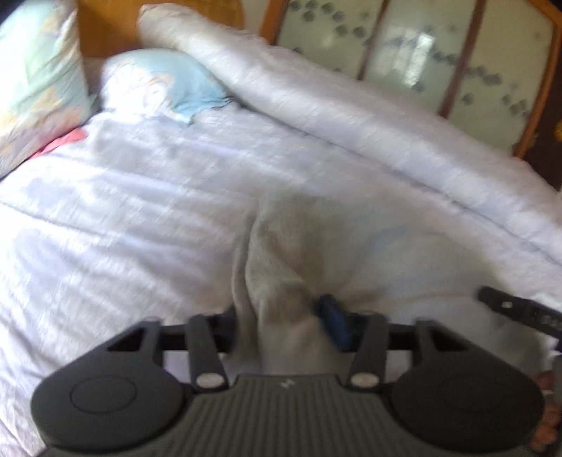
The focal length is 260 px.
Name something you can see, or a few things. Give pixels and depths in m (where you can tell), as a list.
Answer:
- grey pants (299, 253)
- rolled white duvet (351, 116): 0.460 m
- white bedspread (123, 218): 0.207 m

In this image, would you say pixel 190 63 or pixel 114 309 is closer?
pixel 114 309

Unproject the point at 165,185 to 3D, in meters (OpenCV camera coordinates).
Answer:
(-0.130, -0.062, 0.258)

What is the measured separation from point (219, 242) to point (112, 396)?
17.7cm

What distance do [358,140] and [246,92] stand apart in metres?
0.260

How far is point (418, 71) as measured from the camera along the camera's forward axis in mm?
1323

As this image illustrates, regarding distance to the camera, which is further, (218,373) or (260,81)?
(260,81)

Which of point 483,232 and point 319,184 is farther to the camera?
point 483,232

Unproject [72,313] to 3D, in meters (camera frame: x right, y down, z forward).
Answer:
(-0.146, 0.048, 0.130)

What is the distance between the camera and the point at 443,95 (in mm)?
1353

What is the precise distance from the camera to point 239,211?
0.257 meters

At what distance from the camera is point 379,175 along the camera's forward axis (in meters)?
0.444

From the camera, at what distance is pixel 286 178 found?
337 mm

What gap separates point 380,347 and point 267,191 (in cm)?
24.7

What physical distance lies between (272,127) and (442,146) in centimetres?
39.9

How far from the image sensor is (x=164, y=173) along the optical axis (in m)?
0.274

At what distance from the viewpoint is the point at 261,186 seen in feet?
0.989

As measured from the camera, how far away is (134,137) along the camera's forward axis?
32.4 centimetres
